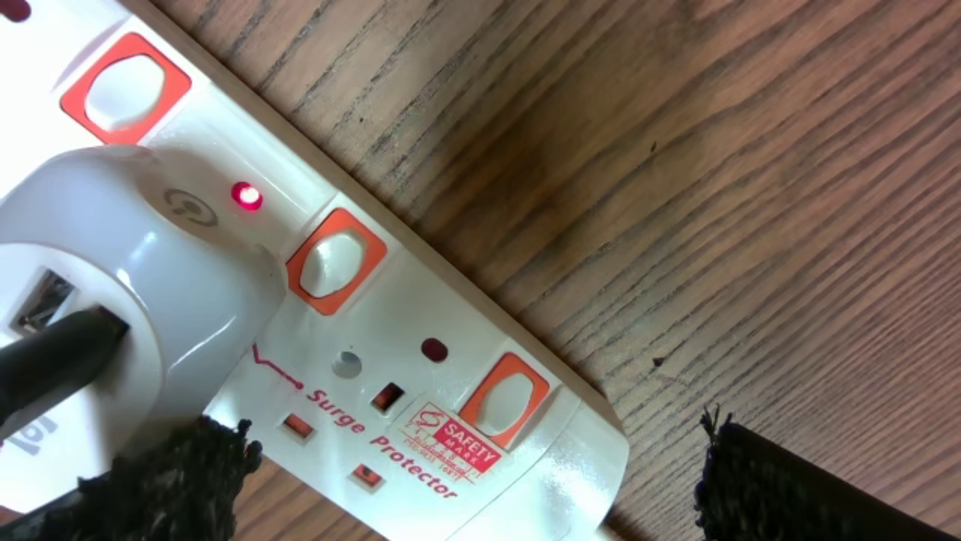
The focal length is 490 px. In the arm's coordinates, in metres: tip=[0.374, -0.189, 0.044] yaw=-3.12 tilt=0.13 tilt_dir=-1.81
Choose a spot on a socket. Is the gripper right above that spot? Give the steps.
Socket: at (409, 319)
Going straight down, the gripper lands at: (472, 379)
Error right in the picture ≈ -0.015 m
Error up in the picture ≈ 0.015 m
Picture right, in the arm's axes = (cos(yaw), sin(yaw)) = (cos(-3.12), sin(-3.12)) = (-1.000, -0.022)
Picture up, in the arm's axes = (-sin(yaw), cos(yaw)) = (0.022, -1.000)
Move = error right · picture right + error up · picture up = -0.015 · (-1.000, -0.022) + 0.015 · (0.022, -1.000) = (0.015, -0.015) m
Goal = tip + move = (0.374, -0.189) + (0.015, -0.015) = (0.389, -0.204) m
Length of the move = √(0.015² + (-0.015)²) = 0.021 m
Lined up (within 0.02 m)? 0.021 ≥ 0.02, so no
